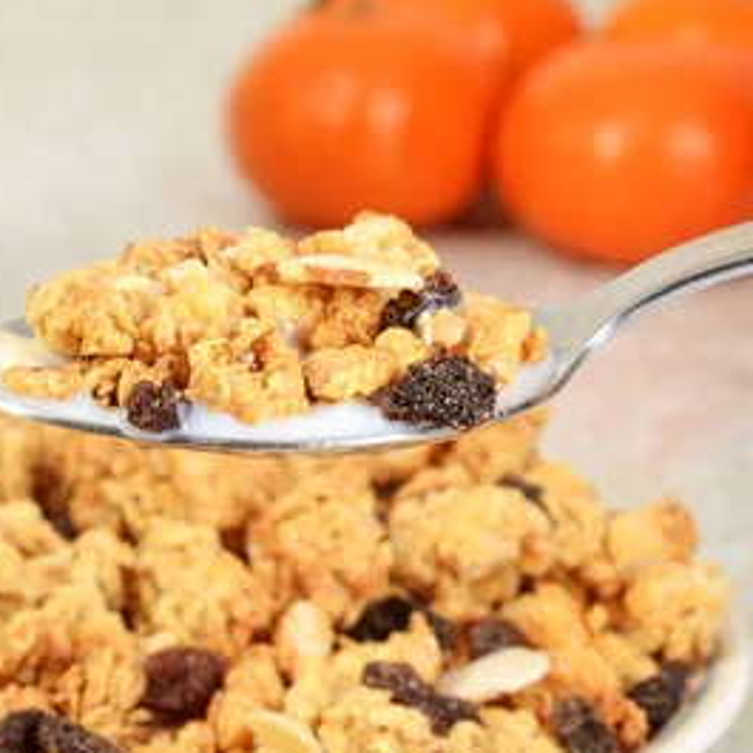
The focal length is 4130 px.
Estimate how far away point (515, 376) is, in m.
0.628
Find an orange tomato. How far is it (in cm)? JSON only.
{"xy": [467, 4], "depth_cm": 98.4}
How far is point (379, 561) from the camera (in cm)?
64.0
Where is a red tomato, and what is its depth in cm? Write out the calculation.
Pixel: (362, 117)
Opposite edges: (228, 117), (487, 117)
Apparent size = 487 - 228 = 259 px
Actual size ~ 5.9 cm
Depth = focal length * actual size / apparent size = 4130 * 5.9 / 259 = 94.1 cm
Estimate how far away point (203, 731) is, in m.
0.610
